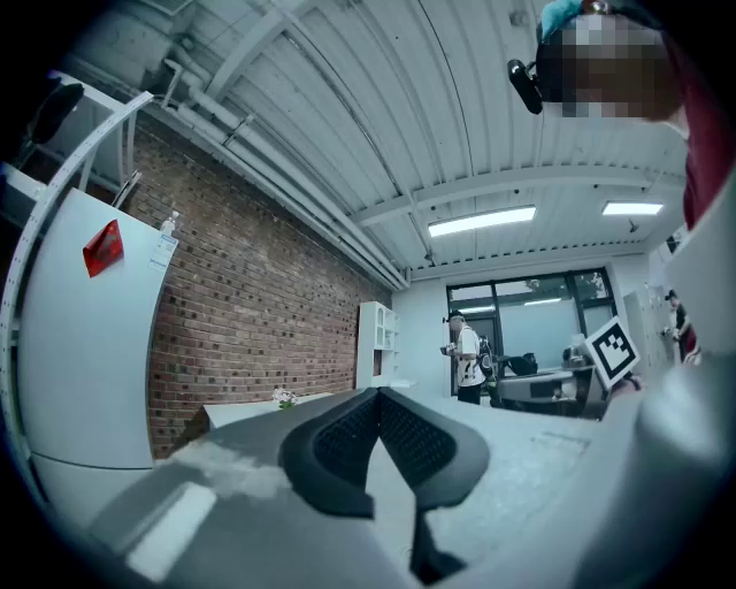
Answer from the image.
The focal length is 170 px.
direct distance pixel (383, 203)–pixel (398, 227) (centimetres): 51
camera depth of pixel (503, 241) (centimetres): 222
pixel (383, 203) depth from viewpoint (centimetres): 184
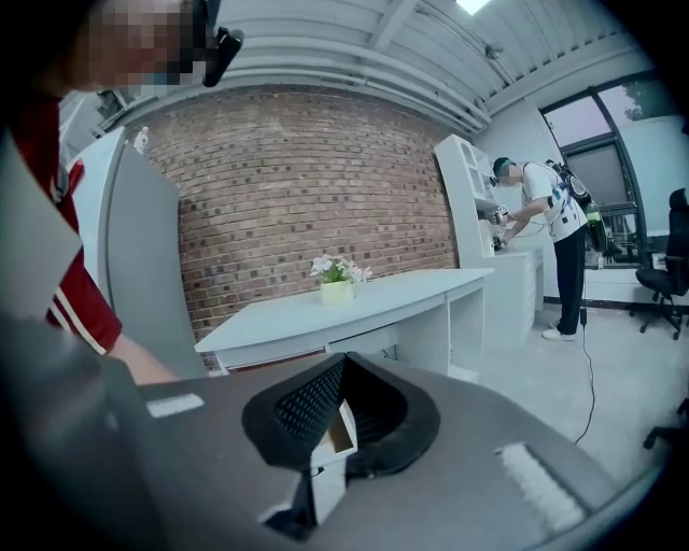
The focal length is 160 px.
direct distance pixel (357, 249)–pixel (249, 169) (centimetres): 88
camera depth of pixel (444, 206) (centimetres): 134
pixel (298, 222) depth from viewpoint (centimetres): 94
